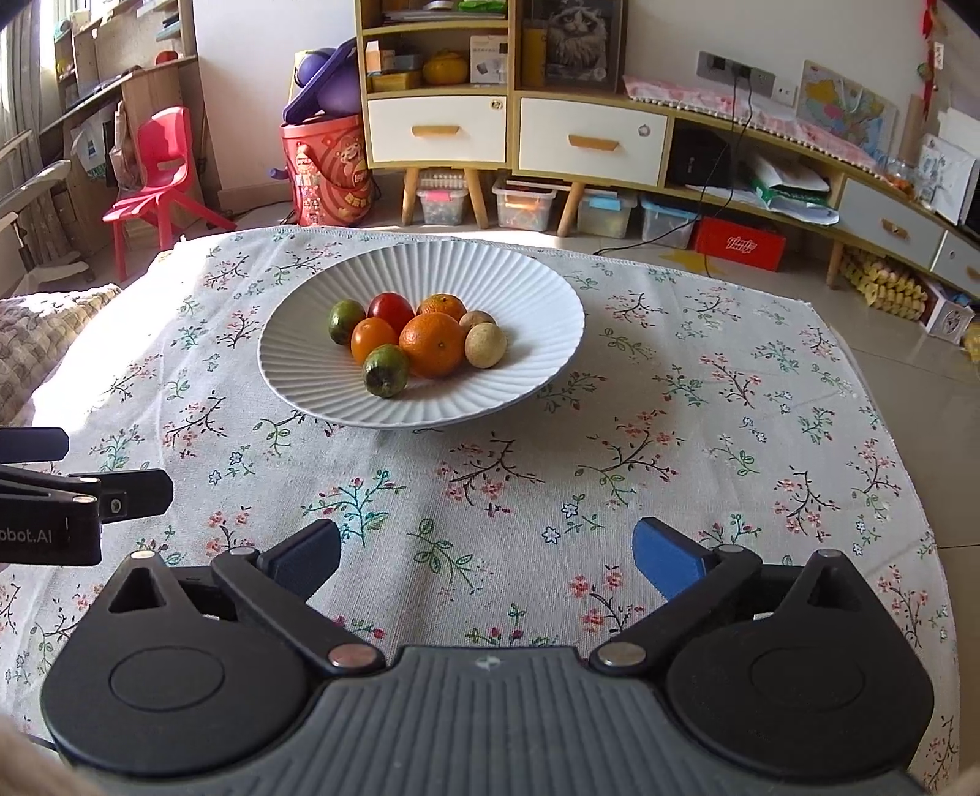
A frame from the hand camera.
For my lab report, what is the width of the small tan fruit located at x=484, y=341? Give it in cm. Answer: About 2.4 cm, judging by the image.
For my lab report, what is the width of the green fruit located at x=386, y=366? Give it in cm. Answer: About 2.5 cm, judging by the image.
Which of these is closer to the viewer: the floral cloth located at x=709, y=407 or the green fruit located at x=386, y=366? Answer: It looks like the green fruit is nearer.
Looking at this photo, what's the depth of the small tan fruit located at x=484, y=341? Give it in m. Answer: Estimated at 0.261 m.
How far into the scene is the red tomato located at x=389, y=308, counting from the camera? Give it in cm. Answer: It's about 29.0 cm away.
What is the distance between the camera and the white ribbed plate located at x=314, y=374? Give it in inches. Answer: The depth is 10.2 in.
